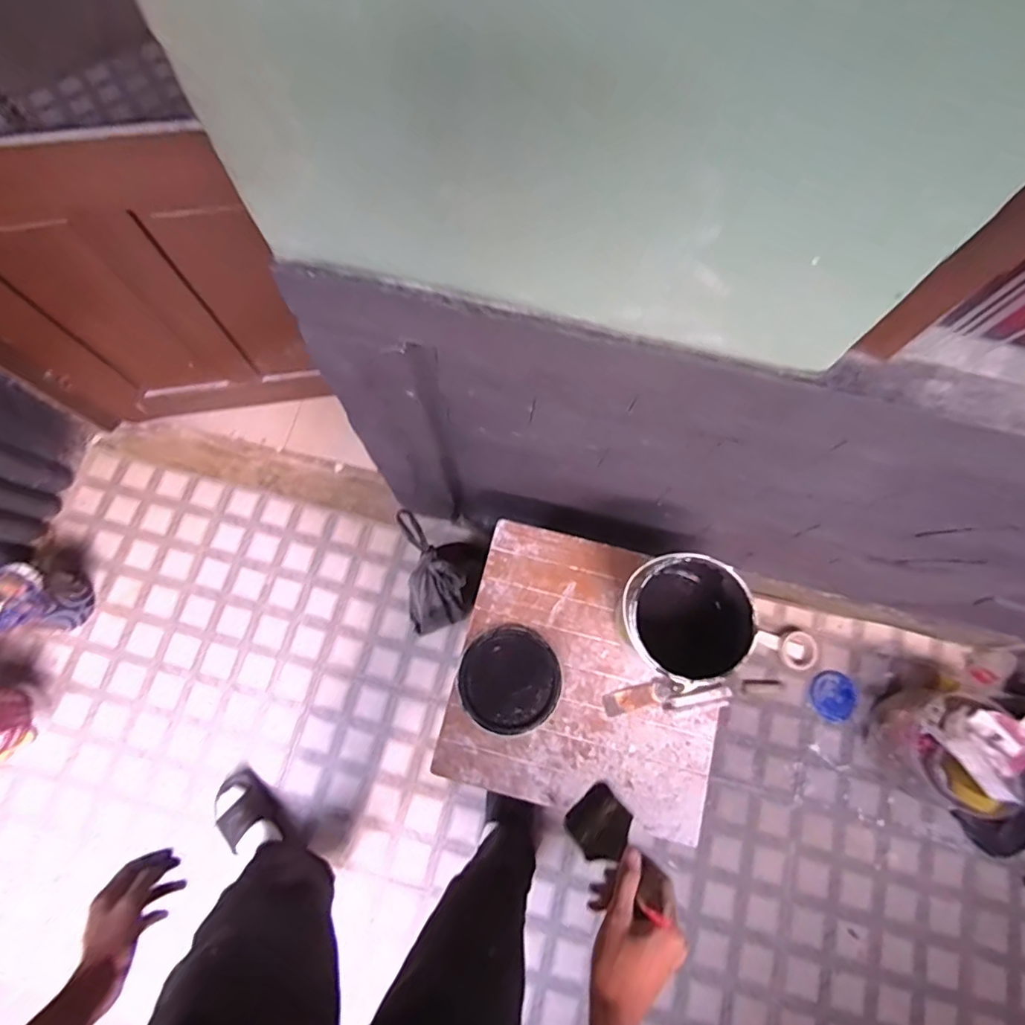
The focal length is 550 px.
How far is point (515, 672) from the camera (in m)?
0.951
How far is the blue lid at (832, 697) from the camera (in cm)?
139.2
